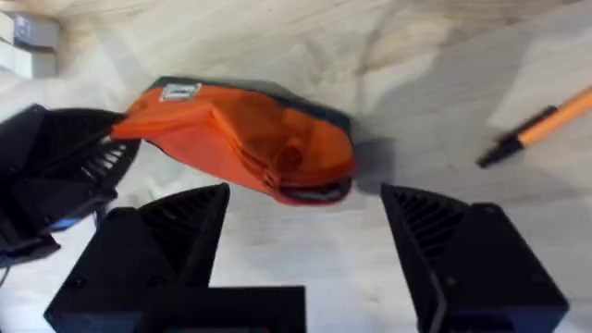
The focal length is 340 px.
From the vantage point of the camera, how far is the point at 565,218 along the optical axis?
0.262 metres

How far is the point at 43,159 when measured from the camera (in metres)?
0.260

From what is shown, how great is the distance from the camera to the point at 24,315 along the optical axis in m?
0.595

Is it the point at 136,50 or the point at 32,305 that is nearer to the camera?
the point at 136,50

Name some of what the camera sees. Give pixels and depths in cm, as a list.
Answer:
- bag (305, 171): 24.1 cm

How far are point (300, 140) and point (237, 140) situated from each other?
4.8 centimetres

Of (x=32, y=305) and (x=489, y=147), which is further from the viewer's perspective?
(x=32, y=305)

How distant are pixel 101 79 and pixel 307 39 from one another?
0.855 feet

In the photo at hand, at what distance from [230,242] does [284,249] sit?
2.65 inches

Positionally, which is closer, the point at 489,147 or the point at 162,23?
the point at 489,147

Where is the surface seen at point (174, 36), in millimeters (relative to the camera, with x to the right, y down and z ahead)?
(-130, -129, 348)

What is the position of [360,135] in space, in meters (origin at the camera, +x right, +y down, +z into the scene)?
(0.054, -0.024, 0.305)

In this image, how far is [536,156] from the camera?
25.9 cm

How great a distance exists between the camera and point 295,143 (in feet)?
0.821

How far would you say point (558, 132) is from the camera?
251mm

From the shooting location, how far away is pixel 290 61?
12.23 inches

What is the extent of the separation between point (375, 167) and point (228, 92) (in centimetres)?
14.5

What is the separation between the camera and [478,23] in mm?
252
